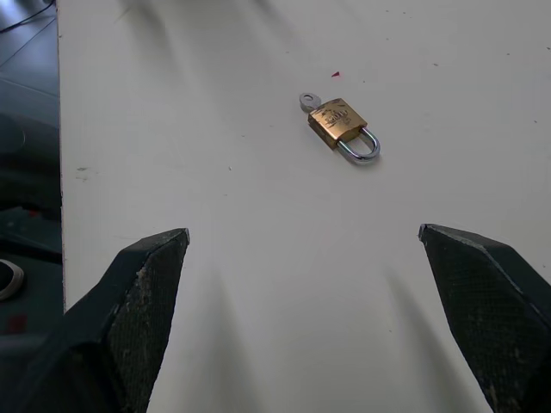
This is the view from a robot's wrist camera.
Query: Point (444, 262): less than 4 centimeters from camera?
Result: no
Query: Is point (254, 320) nearer than 20 centimeters to the camera or not?
Result: yes
Query: Can you tell how far point (180, 135) is from the camera? (in cm)
Result: Roughly 18 centimeters from the viewpoint.
Query: Which is further into the scene, point (350, 21) or point (232, 207)?
Result: Point (350, 21), by depth.
Query: What's nearer the camera in this picture, point (286, 136) or point (496, 274)?
Result: Closer: point (496, 274)
